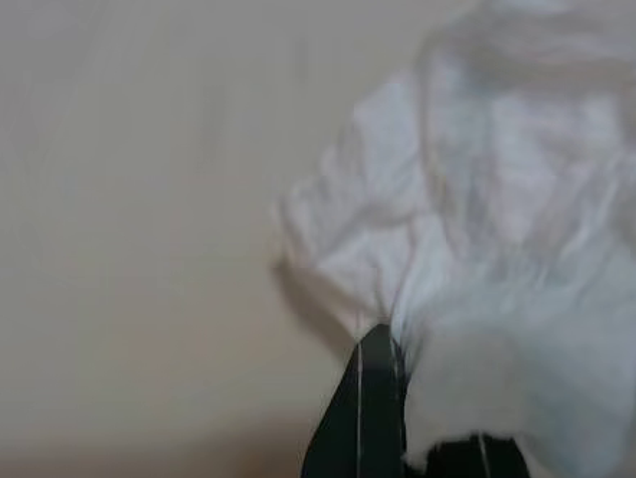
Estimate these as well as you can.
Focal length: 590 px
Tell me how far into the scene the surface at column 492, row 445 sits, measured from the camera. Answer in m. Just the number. 0.072
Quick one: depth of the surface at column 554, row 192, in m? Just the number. 0.116
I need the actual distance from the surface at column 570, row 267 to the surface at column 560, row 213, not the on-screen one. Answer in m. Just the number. 0.012
